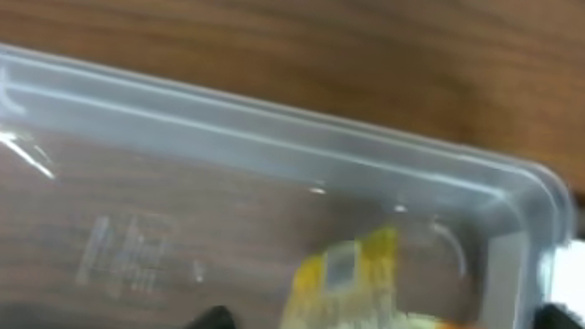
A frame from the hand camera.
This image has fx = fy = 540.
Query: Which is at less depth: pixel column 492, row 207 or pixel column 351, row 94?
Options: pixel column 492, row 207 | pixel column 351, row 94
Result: pixel column 492, row 207
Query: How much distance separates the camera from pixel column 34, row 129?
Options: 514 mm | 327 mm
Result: 327 mm
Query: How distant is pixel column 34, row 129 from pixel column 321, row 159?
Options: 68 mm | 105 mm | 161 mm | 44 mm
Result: 161 mm
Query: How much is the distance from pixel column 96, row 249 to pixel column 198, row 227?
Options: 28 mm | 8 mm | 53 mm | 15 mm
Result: 53 mm
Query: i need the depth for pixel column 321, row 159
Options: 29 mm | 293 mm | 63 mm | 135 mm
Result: 293 mm
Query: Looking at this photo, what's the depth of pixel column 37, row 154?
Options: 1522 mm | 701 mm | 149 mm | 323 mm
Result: 323 mm
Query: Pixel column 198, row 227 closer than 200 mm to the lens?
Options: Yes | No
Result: No
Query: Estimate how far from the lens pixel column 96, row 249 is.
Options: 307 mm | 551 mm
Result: 307 mm
